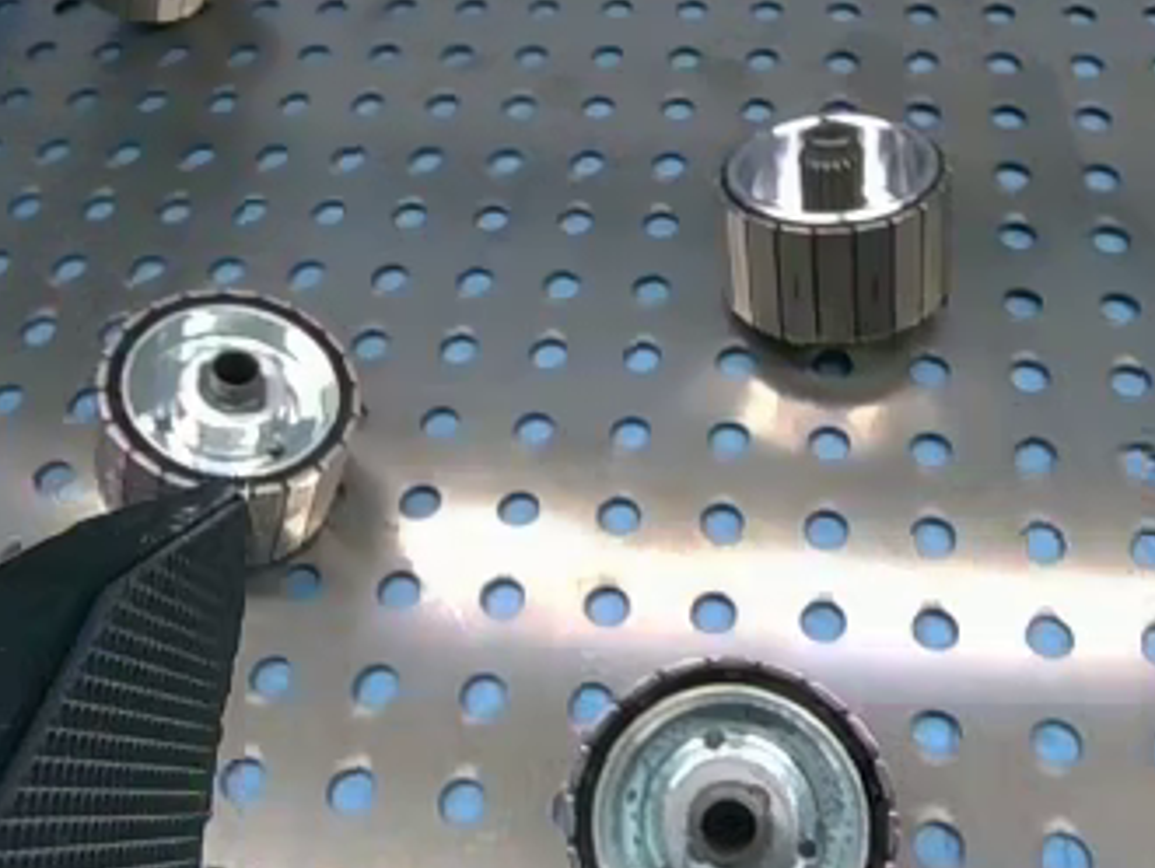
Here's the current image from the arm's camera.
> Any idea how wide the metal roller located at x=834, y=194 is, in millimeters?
36 millimeters.
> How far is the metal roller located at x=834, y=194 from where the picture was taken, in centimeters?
23 centimeters.
